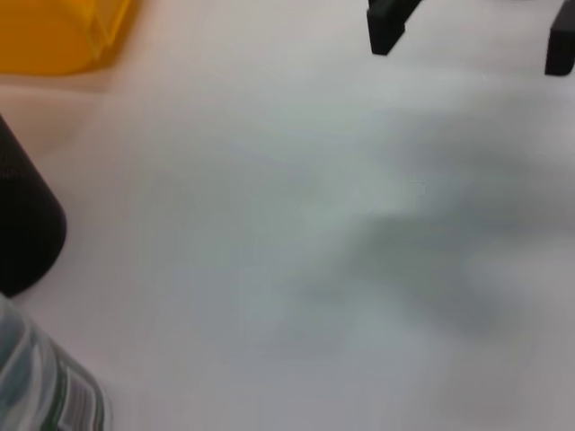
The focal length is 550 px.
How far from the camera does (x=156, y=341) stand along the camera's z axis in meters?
0.276

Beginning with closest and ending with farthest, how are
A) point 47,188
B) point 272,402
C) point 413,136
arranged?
point 272,402 → point 47,188 → point 413,136

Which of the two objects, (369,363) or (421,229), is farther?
(421,229)

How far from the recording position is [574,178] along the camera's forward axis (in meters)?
0.324

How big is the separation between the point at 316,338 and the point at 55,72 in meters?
0.252

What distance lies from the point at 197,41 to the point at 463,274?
24.7 centimetres

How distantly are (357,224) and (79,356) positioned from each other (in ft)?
0.529

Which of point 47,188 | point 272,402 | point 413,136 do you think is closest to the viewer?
point 272,402

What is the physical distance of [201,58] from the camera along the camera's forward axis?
0.389 meters

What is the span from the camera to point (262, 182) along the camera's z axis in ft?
1.077

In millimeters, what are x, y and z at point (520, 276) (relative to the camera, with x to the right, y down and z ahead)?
(126, 31, 291)

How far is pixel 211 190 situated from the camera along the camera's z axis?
0.326 m

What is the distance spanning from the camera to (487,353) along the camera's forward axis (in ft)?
0.882

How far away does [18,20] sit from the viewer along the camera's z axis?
0.329m

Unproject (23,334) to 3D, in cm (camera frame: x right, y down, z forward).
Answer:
(-7.9, 3.6, 17.0)

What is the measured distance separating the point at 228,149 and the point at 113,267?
10.1 centimetres

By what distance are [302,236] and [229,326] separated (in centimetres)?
6.5

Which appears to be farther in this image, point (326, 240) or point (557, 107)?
point (557, 107)

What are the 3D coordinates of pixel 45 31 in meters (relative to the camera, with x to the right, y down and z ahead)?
(-0.143, -0.113, 0.334)

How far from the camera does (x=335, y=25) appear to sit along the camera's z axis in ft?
1.327

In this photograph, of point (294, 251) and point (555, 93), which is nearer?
point (294, 251)

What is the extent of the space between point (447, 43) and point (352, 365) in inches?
9.63

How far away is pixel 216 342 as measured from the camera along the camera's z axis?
275 mm
